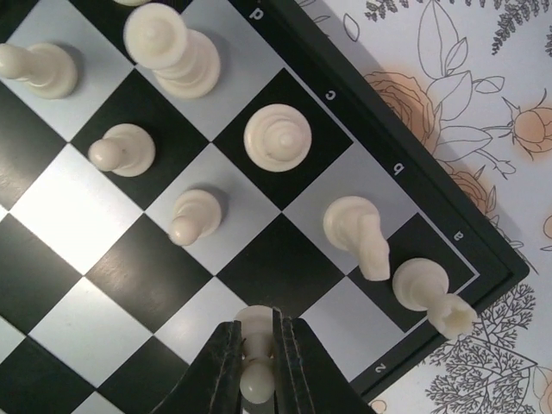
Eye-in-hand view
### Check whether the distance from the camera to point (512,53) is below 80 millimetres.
no

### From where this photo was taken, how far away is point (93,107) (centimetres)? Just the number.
11.0

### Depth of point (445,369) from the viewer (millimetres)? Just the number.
156

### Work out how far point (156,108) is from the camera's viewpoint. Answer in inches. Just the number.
4.4

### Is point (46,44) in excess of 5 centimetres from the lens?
yes

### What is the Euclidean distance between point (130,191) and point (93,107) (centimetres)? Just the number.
2.8

